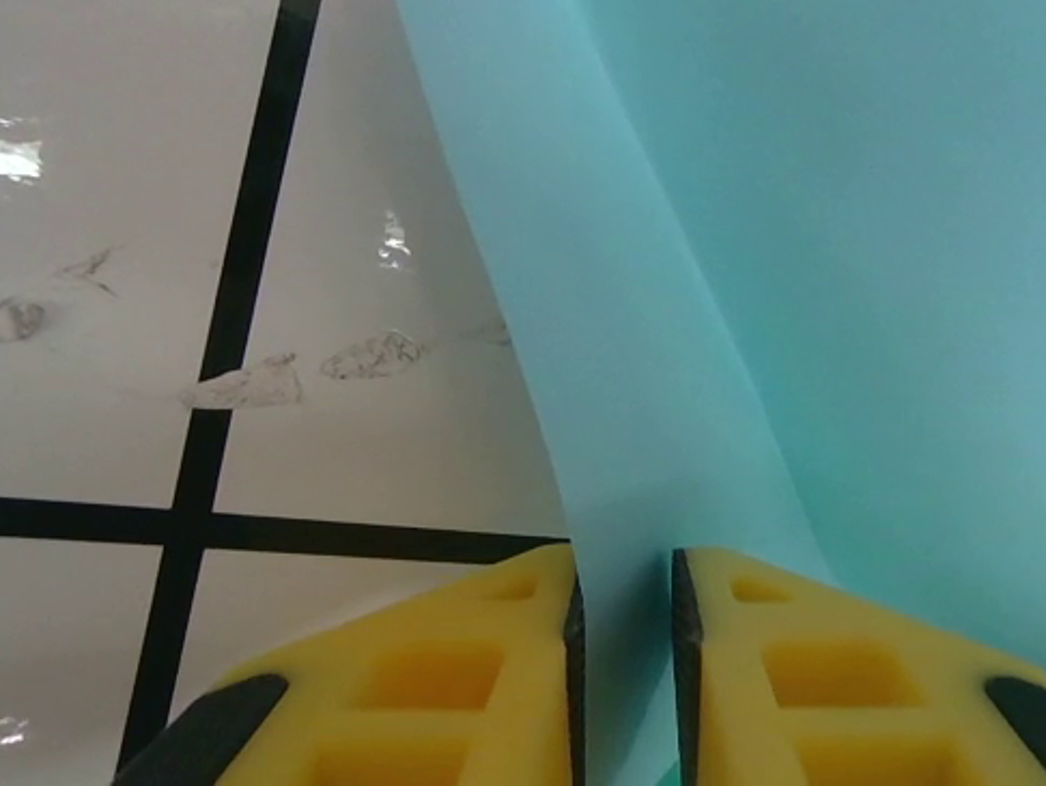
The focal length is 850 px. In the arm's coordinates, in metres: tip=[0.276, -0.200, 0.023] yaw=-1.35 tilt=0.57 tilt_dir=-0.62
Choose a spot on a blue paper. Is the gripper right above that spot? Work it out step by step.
Blue paper: pixel (870, 199)
Going straight down, the gripper lands at: (617, 566)
Gap right in the picture ~ 0.035 m
Gap up in the picture ~ 0.042 m
Picture right, in the arm's axes = (cos(yaw), sin(yaw)) = (cos(-1.35), sin(-1.35)) = (0.219, -0.976)
Picture up, in the arm's axes = (-sin(yaw), cos(yaw)) = (0.976, 0.219)
Move = gap right * picture right + gap up * picture up = 0.035 * (0.219, -0.976) + 0.042 * (0.976, 0.219) = (0.049, -0.025) m
Target = tip + move = (0.276, -0.200) + (0.049, -0.025) = (0.325, -0.225) m
Length of the move = sqrt(0.049**2 + (-0.025)**2) = 0.055 m
Lined up (within 0.02 m)? 0.055 >= 0.02, so no
